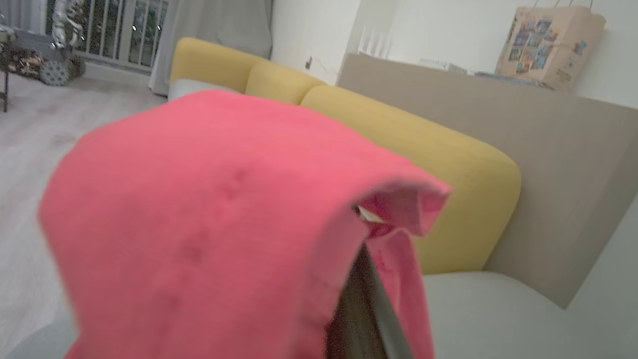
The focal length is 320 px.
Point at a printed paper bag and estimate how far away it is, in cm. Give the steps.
Position in the image: (548, 46)
Opposite edges: (509, 32), (592, 54)
Size in pixels = sqrt((592 - 509)^2 + (54 - 32)^2) = 86 px
Actual size: about 29.4 cm
Depth = focal length * actual size / size in pixels = 320 * 29.4 / 86 = 109.4 cm
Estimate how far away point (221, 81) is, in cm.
271.2
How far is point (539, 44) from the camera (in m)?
1.148
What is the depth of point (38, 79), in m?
2.574
